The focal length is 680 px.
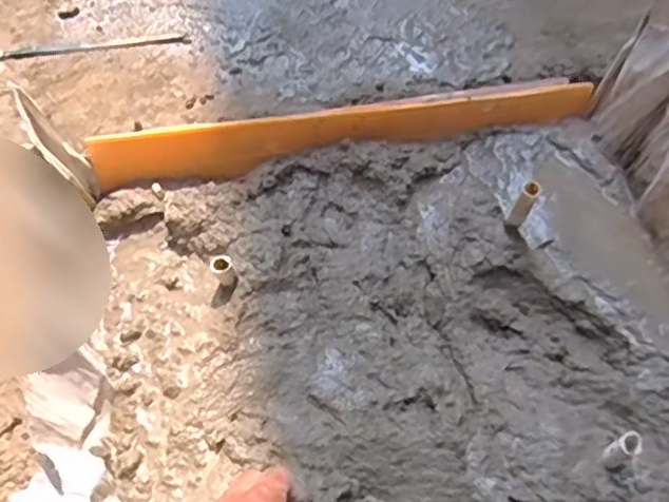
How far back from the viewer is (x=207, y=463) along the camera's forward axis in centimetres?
56.9

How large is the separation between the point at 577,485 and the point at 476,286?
0.20 meters

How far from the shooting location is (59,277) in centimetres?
54.5

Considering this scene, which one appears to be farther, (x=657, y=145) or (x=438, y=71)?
(x=438, y=71)

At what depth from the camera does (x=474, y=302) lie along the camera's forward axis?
656 mm

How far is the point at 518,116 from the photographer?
74.8 centimetres

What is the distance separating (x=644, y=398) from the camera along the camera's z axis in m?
0.60

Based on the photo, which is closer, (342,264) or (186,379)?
(186,379)

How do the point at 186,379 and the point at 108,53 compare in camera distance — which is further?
the point at 108,53

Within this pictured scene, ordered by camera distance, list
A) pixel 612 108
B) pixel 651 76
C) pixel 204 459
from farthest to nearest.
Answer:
1. pixel 612 108
2. pixel 651 76
3. pixel 204 459

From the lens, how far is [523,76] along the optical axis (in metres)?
0.76

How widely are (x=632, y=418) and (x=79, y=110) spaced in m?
0.63

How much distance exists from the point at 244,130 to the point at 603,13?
45.1cm

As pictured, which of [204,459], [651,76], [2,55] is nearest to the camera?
[204,459]

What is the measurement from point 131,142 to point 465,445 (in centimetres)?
43.6

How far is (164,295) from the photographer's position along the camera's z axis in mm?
650

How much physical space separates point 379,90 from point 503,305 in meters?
0.27

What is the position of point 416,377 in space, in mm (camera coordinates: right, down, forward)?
(72, 111, 597)

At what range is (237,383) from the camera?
1.972 ft

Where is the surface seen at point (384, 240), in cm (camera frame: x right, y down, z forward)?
(5.1, -1.0, 69.0)

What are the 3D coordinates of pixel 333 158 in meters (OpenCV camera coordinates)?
(-0.001, -0.098, 0.718)

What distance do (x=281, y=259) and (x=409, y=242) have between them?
0.13 meters

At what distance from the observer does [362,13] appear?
811 millimetres
